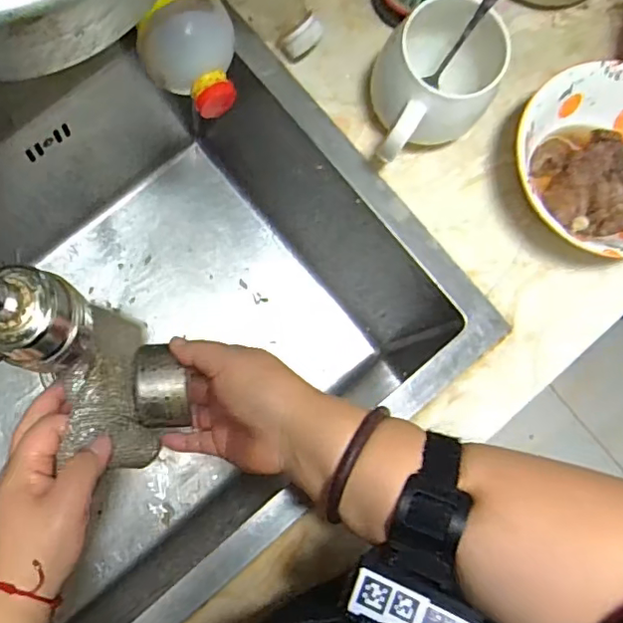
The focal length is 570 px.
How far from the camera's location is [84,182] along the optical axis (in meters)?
0.572

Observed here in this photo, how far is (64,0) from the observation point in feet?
0.701

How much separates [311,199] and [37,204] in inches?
10.36

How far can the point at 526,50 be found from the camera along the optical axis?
1.754ft

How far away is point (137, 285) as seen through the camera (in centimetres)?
64.0

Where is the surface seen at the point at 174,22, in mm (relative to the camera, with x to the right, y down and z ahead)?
(-97, -201, 407)

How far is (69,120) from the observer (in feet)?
1.580

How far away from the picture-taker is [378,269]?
546 millimetres

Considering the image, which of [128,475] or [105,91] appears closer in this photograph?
[105,91]

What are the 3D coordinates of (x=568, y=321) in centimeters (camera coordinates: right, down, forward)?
(20.7, 1.1, 49.3)

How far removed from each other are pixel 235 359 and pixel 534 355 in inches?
10.00

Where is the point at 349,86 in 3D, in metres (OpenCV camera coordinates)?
(0.029, -0.186, 0.501)

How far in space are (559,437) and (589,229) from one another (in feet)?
2.943

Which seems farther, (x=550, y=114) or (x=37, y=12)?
(x=550, y=114)

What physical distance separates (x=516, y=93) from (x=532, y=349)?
218 mm

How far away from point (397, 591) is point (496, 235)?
0.307 m

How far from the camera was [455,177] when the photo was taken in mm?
501

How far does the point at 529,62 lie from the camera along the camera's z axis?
53.3 centimetres

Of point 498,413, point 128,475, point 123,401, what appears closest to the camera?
point 123,401

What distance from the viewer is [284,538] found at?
1.372 ft

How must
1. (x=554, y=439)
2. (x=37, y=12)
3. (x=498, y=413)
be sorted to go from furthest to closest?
(x=554, y=439)
(x=498, y=413)
(x=37, y=12)

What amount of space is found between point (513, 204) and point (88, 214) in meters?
0.435

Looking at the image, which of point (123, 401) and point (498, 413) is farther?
point (498, 413)
